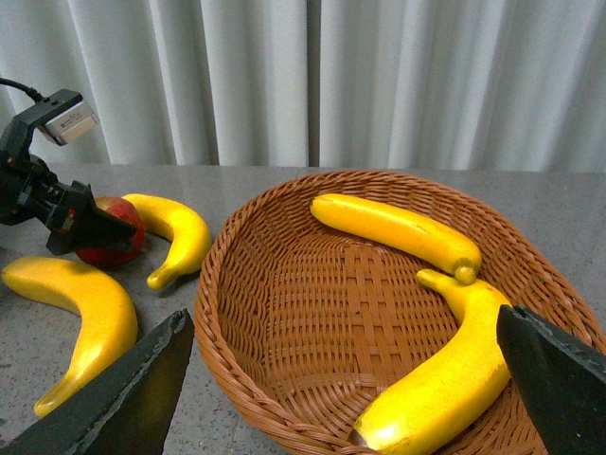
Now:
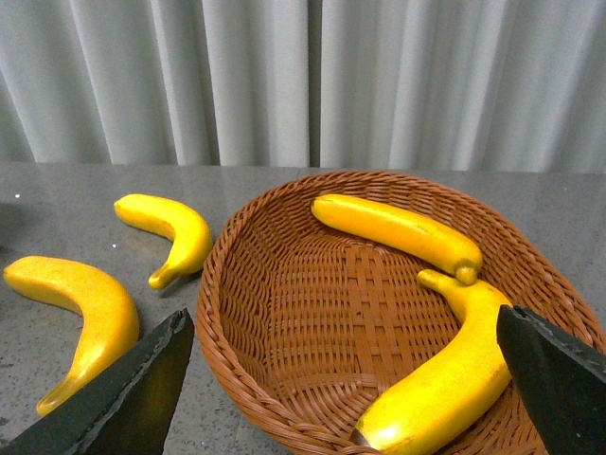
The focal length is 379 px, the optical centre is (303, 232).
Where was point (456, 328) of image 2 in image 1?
[455, 328]
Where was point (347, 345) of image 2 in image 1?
[346, 345]
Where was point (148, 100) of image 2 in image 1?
[147, 99]
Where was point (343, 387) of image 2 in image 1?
[341, 387]
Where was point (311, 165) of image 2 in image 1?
[311, 165]
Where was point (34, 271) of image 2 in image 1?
[32, 272]
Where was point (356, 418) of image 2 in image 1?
[354, 418]
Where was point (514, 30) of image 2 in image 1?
[513, 29]
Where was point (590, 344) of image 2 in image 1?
[589, 344]
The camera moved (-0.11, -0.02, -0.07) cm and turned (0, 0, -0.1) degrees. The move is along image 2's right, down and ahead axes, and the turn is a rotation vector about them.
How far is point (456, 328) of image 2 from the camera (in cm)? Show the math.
Same point in image 1: (455, 328)
Lens distortion: small
Without the rotation = (455, 328) rotated by (0, 0, 0.1) degrees = (455, 328)
Parallax in x = 455 − 456 = -1 px, too small to triangulate
Depth ≈ 29.8 cm
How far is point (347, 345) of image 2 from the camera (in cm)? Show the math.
Same point in image 1: (346, 345)
Lens distortion: small
Without the rotation = (346, 345) rotated by (0, 0, 0.1) degrees = (346, 345)
Parallax in x = 346 − 347 = -1 px, too small to triangulate
Depth ≈ 28.4 cm
